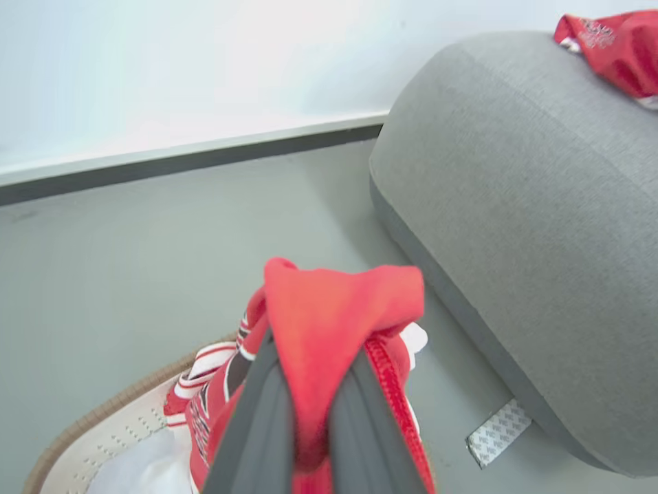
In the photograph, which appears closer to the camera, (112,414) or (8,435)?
(112,414)

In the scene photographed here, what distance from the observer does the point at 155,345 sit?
423mm

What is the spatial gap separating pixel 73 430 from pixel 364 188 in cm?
61.7

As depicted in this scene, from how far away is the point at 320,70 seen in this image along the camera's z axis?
0.62 meters

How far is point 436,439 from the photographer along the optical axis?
1.481 feet

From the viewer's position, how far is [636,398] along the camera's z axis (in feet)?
1.08

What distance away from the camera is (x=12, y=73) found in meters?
0.38

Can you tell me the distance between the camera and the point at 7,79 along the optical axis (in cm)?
37.7

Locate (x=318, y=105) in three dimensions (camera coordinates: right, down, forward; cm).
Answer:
(-2.2, -28.0, 67.6)

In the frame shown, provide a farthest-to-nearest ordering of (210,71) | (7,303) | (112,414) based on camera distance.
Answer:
1. (210,71)
2. (7,303)
3. (112,414)

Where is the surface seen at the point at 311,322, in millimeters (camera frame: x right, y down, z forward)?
(-4, 19, 84)

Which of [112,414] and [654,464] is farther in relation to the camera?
[654,464]

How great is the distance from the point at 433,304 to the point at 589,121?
0.33 meters

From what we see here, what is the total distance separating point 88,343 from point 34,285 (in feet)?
0.40

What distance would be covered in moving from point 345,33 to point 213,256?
1.452 feet

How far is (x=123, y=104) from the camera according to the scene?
47.8 centimetres

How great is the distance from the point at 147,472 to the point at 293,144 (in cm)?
60.9

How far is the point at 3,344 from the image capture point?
1.212 ft

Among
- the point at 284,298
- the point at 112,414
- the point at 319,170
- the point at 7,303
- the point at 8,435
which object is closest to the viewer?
the point at 284,298

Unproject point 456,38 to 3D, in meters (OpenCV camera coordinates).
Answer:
(0.263, -0.429, 0.721)

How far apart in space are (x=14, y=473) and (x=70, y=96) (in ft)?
1.53

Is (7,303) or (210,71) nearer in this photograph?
(7,303)

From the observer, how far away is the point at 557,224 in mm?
356
